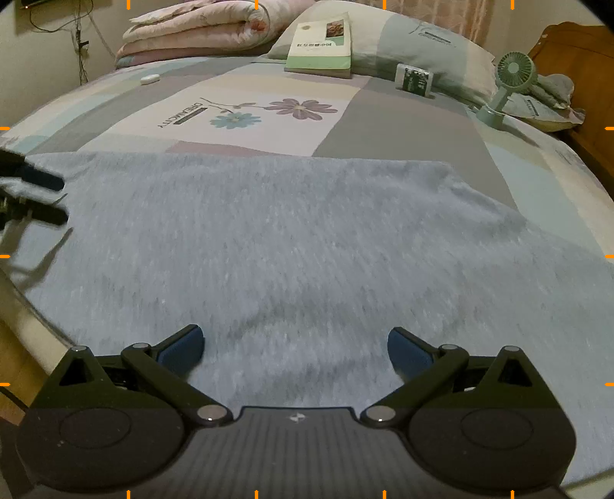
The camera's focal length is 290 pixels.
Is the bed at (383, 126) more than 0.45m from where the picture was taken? no
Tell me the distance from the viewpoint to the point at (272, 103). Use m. 0.411
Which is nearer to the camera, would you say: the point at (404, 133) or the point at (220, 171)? point at (220, 171)
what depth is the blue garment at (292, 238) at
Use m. 0.194
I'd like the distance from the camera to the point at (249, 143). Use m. 0.304
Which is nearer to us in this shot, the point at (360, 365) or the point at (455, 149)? point at (360, 365)
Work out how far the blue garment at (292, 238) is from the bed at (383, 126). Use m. 0.278
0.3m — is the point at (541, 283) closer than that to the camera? yes
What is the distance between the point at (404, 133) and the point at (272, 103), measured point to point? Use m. 0.214
